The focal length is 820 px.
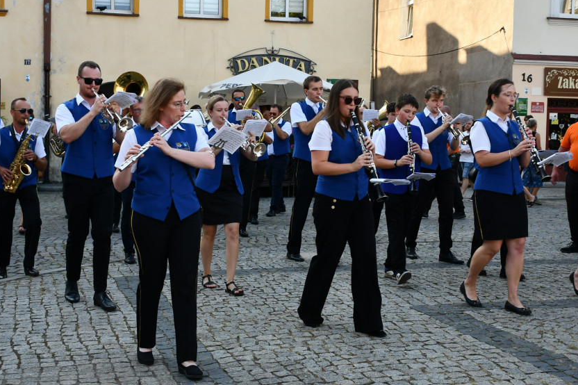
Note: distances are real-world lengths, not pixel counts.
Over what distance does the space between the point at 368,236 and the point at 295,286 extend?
82.6 inches

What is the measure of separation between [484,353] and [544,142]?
18.6 metres

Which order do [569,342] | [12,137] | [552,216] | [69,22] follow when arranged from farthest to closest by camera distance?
1. [69,22]
2. [552,216]
3. [12,137]
4. [569,342]

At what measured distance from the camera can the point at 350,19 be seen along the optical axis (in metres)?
22.9

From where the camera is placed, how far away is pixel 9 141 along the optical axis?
8930 millimetres

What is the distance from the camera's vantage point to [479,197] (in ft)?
23.1

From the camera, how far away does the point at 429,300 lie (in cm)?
752

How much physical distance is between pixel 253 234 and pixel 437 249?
2737mm

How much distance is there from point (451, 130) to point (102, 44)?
14.3m

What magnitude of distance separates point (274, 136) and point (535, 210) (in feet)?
17.5

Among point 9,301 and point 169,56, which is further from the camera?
point 169,56

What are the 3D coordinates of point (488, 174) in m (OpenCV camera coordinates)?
(1.68, -0.15, 6.94)

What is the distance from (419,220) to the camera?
31.2 ft

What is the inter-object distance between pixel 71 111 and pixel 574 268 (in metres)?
5.84

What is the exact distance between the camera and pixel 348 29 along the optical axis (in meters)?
22.9

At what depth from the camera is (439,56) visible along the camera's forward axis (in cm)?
2703

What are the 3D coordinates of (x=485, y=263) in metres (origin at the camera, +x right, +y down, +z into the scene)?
(1.71, 0.62, 7.17)

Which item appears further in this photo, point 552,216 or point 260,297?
point 552,216

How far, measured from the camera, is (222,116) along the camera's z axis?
8.14m

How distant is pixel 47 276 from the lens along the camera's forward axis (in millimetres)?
8614

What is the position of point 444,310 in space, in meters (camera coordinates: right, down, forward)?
(1.33, 1.02, 7.07)

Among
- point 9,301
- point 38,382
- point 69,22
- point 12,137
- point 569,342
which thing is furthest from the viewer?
point 69,22

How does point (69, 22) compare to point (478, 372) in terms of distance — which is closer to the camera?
point (478, 372)
